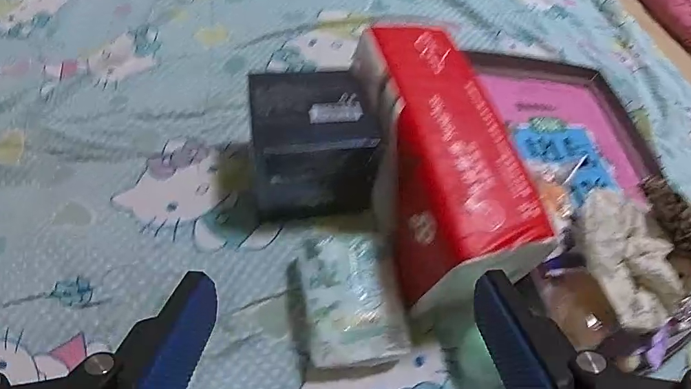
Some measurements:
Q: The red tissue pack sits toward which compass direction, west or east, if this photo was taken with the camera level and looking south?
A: West
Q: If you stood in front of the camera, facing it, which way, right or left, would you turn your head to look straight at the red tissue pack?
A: Left
